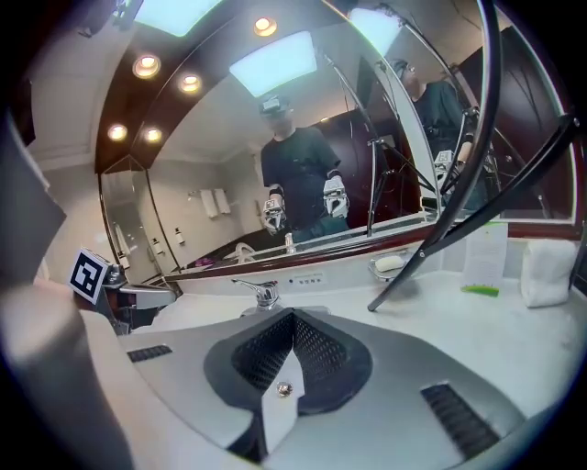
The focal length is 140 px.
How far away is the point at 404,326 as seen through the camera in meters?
0.189

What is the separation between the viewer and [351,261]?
0.324m

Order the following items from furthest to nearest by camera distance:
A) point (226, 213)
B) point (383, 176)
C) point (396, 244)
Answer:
point (226, 213) → point (383, 176) → point (396, 244)

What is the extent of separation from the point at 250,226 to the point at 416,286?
6.698ft

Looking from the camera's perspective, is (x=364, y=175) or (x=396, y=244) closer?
(x=396, y=244)

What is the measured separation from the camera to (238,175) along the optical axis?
1865 mm

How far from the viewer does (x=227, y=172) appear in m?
1.880

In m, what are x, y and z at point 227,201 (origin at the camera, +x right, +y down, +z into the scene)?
(-0.970, -0.521, 1.858)

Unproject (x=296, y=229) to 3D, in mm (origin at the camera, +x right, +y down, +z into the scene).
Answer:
(12, -59, 956)

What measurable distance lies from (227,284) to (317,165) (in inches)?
32.19

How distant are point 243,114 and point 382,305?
199.7 centimetres

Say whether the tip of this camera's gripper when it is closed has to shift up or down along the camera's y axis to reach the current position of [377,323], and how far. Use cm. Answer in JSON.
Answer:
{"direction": "down", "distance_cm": 11.7}

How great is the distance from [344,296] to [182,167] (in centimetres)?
205.9

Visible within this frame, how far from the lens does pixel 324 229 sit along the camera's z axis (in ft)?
2.937

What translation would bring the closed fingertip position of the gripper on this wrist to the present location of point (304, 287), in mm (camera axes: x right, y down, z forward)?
(33, 95, 287)

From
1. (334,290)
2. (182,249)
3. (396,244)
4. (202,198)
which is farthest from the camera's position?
(202,198)

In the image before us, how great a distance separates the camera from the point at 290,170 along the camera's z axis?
844mm

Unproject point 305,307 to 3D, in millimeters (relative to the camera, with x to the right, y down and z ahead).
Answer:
(29, 185, 345)

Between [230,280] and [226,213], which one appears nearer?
[230,280]

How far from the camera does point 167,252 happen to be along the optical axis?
3.510 feet

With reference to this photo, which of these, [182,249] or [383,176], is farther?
[182,249]

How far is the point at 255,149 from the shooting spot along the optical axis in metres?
1.723

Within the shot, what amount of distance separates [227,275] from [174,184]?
1.521 m

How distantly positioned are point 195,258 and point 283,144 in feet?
4.707

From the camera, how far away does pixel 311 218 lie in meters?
0.904

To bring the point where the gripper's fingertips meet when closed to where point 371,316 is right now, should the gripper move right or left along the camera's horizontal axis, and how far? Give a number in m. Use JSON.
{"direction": "right", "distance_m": 0.166}

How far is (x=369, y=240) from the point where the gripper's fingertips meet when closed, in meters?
0.271
